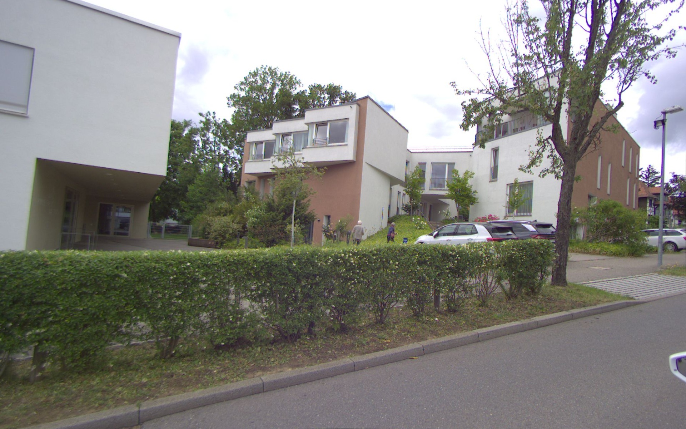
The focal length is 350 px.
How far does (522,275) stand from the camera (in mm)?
6723

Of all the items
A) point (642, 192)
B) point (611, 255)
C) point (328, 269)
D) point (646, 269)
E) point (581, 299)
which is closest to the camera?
point (328, 269)

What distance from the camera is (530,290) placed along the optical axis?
7.12 m

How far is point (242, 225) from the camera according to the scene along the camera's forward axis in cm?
2333

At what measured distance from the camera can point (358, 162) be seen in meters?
22.3

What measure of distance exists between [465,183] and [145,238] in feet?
88.2

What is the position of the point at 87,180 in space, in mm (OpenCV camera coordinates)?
(-12346, -1661, 16798)

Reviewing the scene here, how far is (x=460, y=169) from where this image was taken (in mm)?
33598

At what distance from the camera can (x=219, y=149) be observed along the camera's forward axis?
45.7 meters

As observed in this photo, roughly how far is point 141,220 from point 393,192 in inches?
831

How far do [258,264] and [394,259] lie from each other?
79.9 inches

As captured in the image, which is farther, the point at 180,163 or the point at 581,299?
the point at 180,163

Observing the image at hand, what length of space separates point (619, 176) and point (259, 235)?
33800 mm

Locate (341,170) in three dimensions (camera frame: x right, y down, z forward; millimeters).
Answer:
(-304, -2983, 23515)

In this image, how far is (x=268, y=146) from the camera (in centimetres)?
3278

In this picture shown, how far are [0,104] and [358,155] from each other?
53.8 feet

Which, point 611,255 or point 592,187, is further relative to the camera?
point 592,187

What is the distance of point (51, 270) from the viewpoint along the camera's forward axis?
306 centimetres

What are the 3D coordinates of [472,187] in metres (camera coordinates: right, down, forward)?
(10.24, -2.27, 28.37)

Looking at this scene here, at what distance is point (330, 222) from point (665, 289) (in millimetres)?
17748

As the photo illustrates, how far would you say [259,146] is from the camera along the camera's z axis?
32.3 metres

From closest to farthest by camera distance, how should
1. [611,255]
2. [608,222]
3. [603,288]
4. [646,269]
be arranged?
[603,288]
[646,269]
[611,255]
[608,222]

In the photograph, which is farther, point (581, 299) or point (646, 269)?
point (646, 269)
